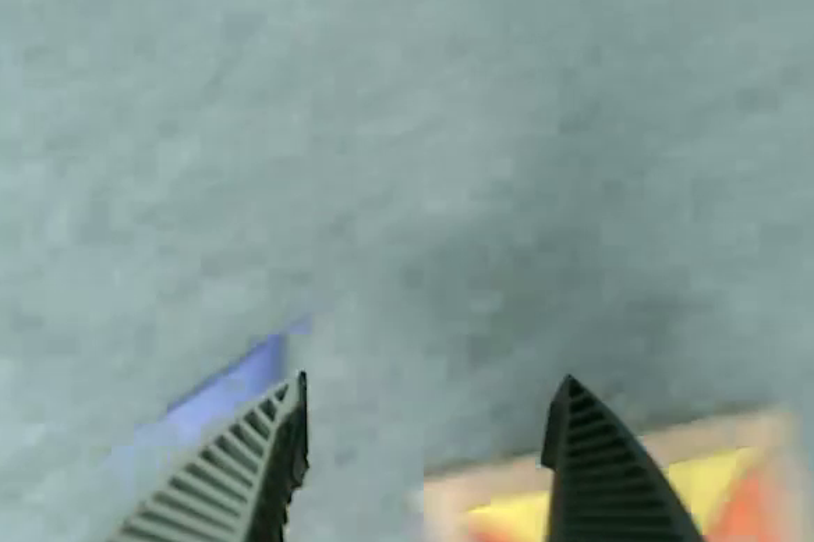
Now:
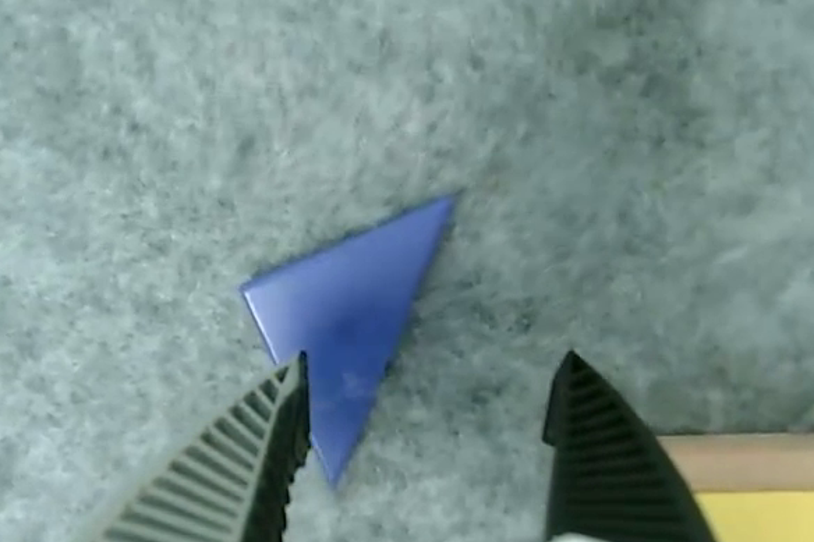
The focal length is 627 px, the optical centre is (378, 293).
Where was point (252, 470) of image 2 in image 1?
on the gripper
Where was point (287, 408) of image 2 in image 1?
on the gripper
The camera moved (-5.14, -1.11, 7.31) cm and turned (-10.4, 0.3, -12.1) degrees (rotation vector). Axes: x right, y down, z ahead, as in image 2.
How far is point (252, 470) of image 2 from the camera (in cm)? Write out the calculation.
In image 1: it moves with the camera, so can't triangulate
Estimated depth ~ 9.3 cm
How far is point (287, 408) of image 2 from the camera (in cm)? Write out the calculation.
In image 1: it moves with the camera, so can't triangulate
Estimated depth ~ 10.9 cm
